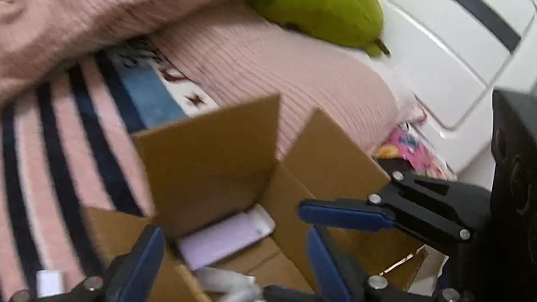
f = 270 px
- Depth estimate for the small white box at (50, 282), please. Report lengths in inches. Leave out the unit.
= 8.3
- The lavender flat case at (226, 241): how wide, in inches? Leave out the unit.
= 1.5
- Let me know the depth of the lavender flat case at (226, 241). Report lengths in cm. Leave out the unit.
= 28.1
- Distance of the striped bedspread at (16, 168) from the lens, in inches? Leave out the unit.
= 11.0
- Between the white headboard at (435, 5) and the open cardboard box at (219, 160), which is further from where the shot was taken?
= white headboard
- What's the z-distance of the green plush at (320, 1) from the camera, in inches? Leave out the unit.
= 18.8
